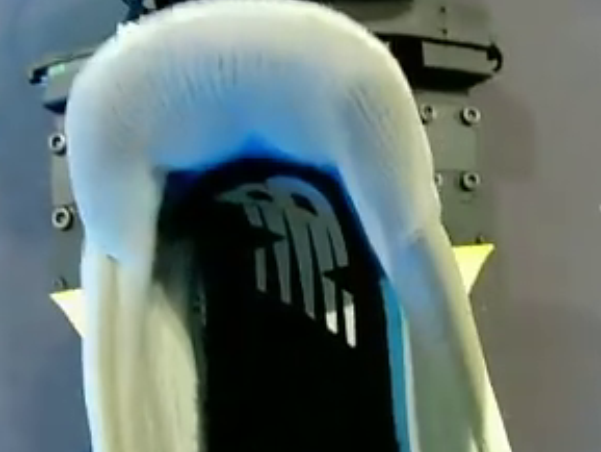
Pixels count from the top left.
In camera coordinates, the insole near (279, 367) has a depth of 11.4 centimetres.
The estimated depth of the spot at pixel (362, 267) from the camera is 11.8 centimetres.
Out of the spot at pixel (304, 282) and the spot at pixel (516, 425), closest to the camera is the spot at pixel (304, 282).
